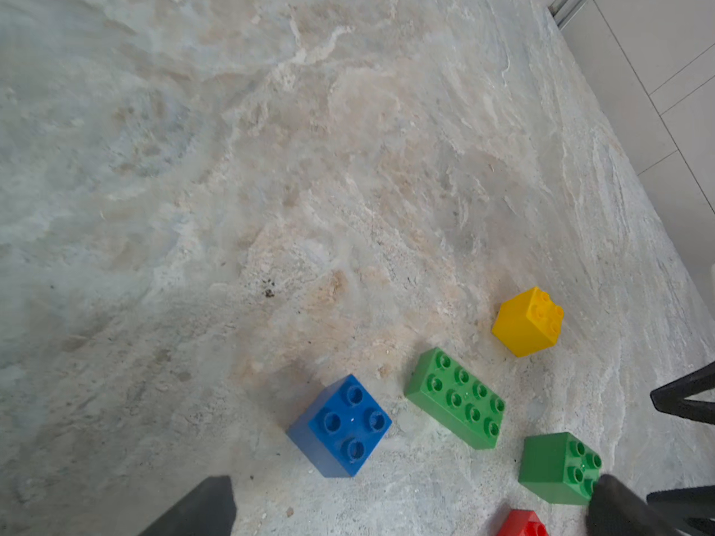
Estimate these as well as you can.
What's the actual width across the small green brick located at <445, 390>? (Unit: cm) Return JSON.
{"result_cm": 3.4}
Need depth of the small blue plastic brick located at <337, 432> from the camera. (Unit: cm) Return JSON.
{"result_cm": 16.4}
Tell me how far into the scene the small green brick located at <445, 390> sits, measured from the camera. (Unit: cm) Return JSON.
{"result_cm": 22.8}
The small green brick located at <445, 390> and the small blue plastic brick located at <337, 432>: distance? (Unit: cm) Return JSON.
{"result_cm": 8.3}
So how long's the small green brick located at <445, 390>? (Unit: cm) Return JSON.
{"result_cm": 6.5}
